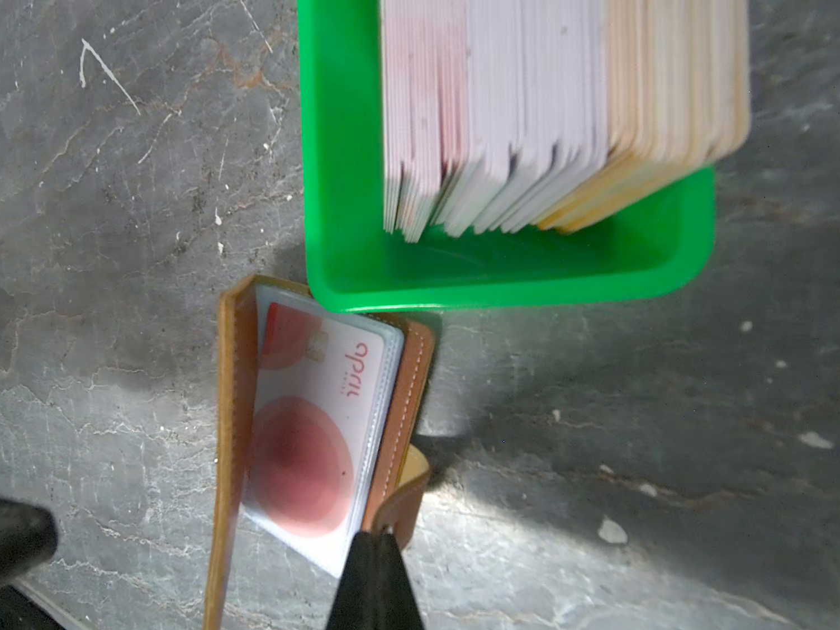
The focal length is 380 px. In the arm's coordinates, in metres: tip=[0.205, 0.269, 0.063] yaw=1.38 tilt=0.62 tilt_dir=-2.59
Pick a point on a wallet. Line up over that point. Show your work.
Wallet: at (400, 473)
Spot straight below the gripper: (422, 487)
Error right in the picture ~ -0.010 m
Error up in the picture ~ 0.002 m
Picture right, in the arm's axes = (cos(yaw), sin(yaw)) = (cos(1.38), sin(1.38)) = (0.190, 0.982)
Picture up, in the arm's axes = (-sin(yaw), cos(yaw)) = (-0.982, 0.190)
Move = error right * picture right + error up * picture up = -0.010 * (0.190, 0.982) + 0.002 * (-0.982, 0.190) = (-0.004, -0.009) m
Target = tip + move = (0.205, 0.269) + (-0.004, -0.009) = (0.201, 0.260) m
Distance to move = sqrt((-0.004)**2 + (-0.009)**2) = 0.010 m
Lined up before moving (within 0.02 m)? 0.010 < 0.02, so yes
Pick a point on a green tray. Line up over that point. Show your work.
Green tray: at (340, 50)
Spot straight below the gripper: (422, 487)
Error right in the picture ~ -0.021 m
Error up in the picture ~ 0.134 m
Picture right, in the arm's axes = (cos(yaw), sin(yaw)) = (cos(1.38), sin(1.38)) = (0.190, 0.982)
Picture up, in the arm's axes = (-sin(yaw), cos(yaw)) = (-0.982, 0.190)
Move = error right * picture right + error up * picture up = -0.021 * (0.190, 0.982) + 0.134 * (-0.982, 0.190) = (-0.136, 0.005) m
Target = tip + move = (0.205, 0.269) + (-0.136, 0.005) = (0.069, 0.274) m
Distance to move = sqrt((-0.136)**2 + 0.005**2) = 0.136 m
Lined up before moving (within 0.02 m)? 0.136 >= 0.02, so no
